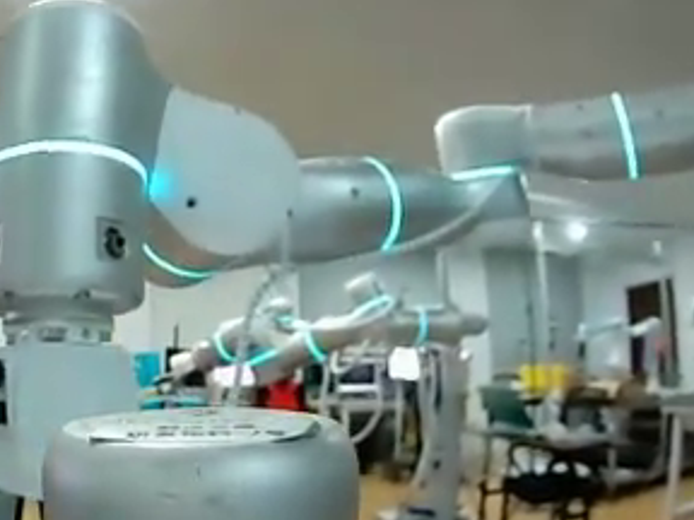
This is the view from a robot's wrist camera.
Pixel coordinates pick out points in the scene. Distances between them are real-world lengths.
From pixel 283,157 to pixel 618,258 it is 19.0 feet.
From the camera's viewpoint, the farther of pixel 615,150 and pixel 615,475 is pixel 615,475.
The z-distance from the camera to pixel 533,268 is 16.2 feet.
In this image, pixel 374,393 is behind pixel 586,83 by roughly 6.3 feet.
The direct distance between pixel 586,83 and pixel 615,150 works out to 9.3 feet.
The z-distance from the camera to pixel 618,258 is 17.0 feet.
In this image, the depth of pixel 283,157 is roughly 1.1 feet.
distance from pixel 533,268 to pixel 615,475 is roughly 7.1 feet
